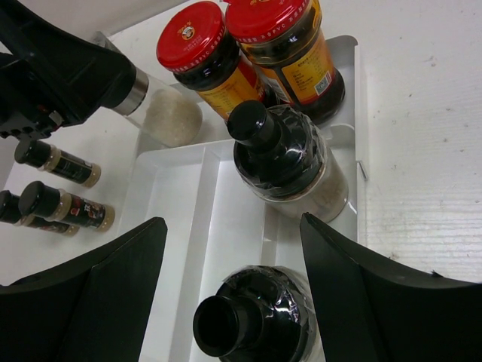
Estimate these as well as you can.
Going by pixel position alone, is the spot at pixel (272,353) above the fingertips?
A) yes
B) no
B)
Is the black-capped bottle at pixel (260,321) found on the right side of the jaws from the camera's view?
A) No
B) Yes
B)
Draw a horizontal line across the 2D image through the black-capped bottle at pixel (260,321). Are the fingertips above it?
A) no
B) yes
B)
